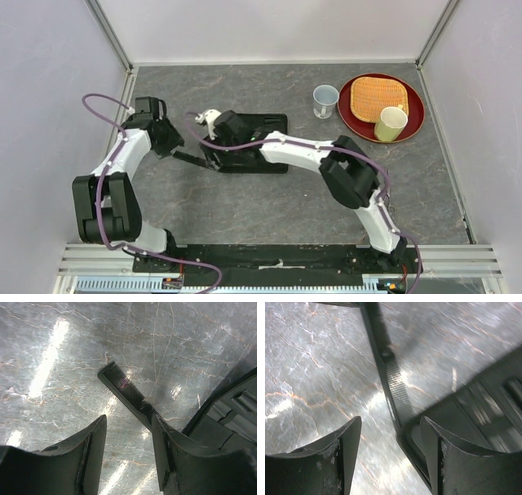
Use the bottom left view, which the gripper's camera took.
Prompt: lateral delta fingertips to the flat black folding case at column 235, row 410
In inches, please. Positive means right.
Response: +7.0

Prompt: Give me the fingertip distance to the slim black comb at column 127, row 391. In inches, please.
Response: 2.6

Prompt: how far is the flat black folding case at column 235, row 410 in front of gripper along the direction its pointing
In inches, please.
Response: 2.8

